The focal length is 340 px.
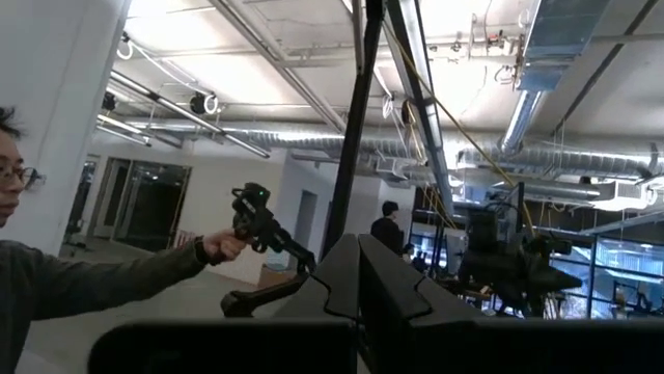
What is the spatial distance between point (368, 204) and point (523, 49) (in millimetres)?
3468

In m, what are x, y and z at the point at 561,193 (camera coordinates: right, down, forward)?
(3.337, 0.054, 4.794)

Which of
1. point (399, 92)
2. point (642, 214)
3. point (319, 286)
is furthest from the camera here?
point (642, 214)

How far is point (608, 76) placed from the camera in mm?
3104

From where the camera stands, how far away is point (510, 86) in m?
3.353

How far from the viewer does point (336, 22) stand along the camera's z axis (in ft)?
9.896

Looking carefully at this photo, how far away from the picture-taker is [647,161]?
3903mm

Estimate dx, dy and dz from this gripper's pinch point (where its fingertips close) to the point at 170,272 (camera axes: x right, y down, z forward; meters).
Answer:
(-0.340, 0.154, 0.590)

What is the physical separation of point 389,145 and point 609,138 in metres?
2.628

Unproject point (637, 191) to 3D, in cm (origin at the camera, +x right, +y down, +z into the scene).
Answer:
(412.0, 2.2, 446.0)

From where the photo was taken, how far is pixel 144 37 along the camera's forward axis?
3737 mm

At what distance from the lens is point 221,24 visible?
3304 mm

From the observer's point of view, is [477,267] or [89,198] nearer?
[477,267]

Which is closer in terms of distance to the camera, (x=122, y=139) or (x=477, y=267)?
(x=477, y=267)

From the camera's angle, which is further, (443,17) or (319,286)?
(443,17)

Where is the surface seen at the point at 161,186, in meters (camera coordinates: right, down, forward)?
(-2.835, -0.059, 5.683)

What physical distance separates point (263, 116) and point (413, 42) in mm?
3581

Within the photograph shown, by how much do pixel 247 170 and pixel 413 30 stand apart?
4431 mm

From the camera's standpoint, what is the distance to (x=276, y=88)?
14.324 ft

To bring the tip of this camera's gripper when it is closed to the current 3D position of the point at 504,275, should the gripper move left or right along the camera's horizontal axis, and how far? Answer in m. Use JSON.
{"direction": "right", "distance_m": 0.339}

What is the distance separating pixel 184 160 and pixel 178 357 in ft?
20.603

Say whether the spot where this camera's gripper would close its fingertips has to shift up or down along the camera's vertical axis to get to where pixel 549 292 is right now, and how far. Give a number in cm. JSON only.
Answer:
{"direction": "down", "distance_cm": 16.9}

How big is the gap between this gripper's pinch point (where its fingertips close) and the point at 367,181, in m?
5.661

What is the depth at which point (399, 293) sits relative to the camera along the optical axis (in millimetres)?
69

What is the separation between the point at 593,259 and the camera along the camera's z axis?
5.016 m

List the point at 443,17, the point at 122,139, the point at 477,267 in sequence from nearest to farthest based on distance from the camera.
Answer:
the point at 477,267
the point at 443,17
the point at 122,139

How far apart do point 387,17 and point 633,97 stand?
10.521ft
